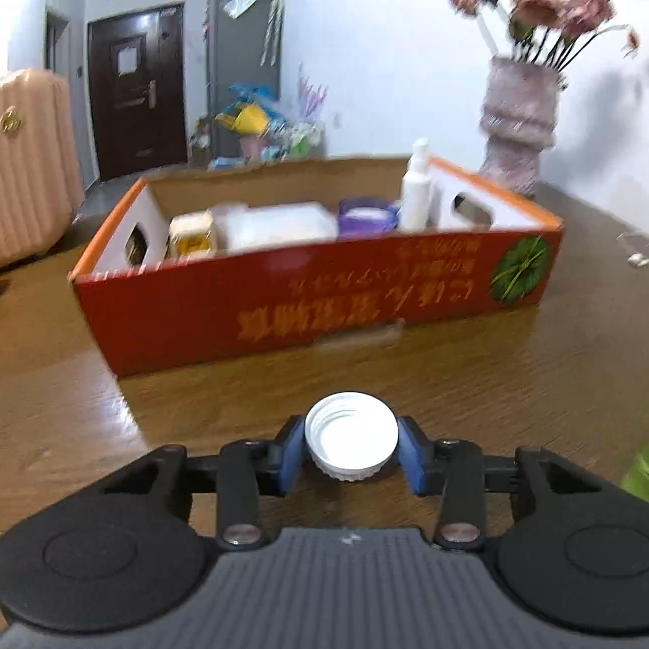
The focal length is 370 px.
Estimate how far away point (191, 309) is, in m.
0.187
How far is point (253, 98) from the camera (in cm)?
209.0
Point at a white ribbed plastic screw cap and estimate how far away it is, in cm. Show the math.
Location: (351, 435)
Opposite edges: (351, 392), (351, 481)
Size in pixels = 481 − 392 = 89 px
Physical size ≈ 3.8 cm
Distance from the camera = focal length × physical size / size in pixels = 370 × 3.8 / 89 = 15.8 cm
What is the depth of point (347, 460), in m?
0.142
